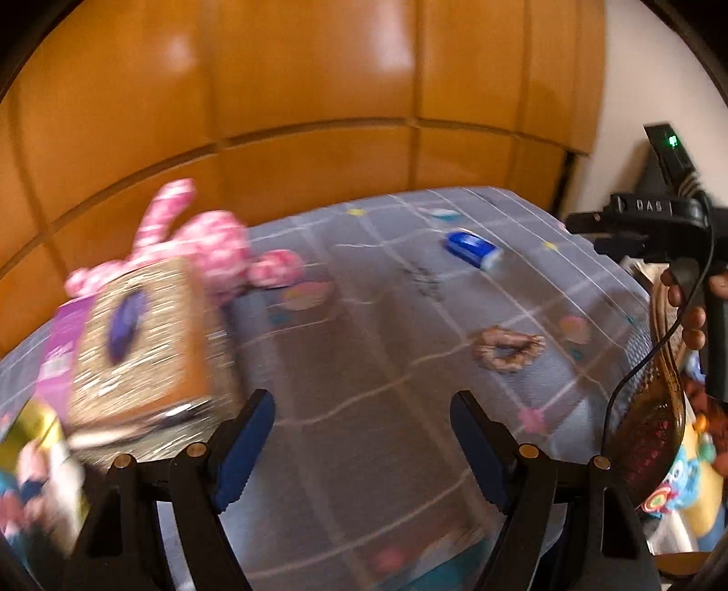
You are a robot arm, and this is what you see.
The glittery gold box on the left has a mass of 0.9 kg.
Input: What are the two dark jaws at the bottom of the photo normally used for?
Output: They are used to grip and pick up objects.
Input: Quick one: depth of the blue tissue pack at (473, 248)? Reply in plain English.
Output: Depth: 36.9 centimetres.
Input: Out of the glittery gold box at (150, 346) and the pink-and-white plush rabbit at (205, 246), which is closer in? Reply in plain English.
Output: The glittery gold box.
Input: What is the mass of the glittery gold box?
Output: 0.9 kg
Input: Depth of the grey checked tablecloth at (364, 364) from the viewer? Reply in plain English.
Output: 25.8 centimetres.
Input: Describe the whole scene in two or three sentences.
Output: A grey checked cloth covers a broad surface in front of orange-brown panels, with a few small items lying on it. A glittery gold box and a fluffy pink item are on the left, and a hand holds a black device on the right. Two dark jaws reach in from the bottom edge.
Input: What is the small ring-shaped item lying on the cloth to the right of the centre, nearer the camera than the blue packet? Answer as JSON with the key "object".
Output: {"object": "brown scrunchie"}
